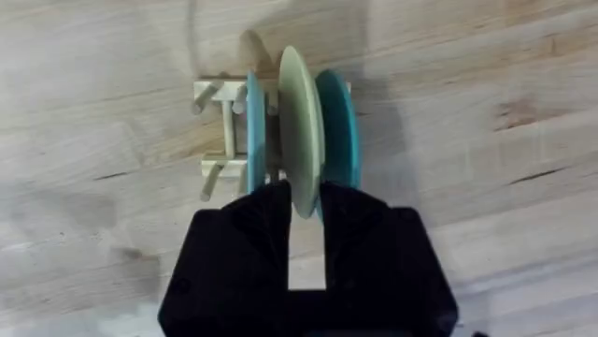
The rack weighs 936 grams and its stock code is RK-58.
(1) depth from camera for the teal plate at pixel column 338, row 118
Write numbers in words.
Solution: twenty-one centimetres
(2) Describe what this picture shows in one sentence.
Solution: A gripper reaches toward plates standing upright in a small rack on a wooden surface.
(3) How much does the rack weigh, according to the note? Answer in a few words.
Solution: 936 grams
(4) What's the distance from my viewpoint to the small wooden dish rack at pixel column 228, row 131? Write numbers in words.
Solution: twenty-nine centimetres
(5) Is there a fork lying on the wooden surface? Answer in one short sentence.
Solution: No, there is no fork in view.
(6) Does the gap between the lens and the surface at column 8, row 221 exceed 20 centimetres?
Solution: yep
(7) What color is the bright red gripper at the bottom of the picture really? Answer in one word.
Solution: Black
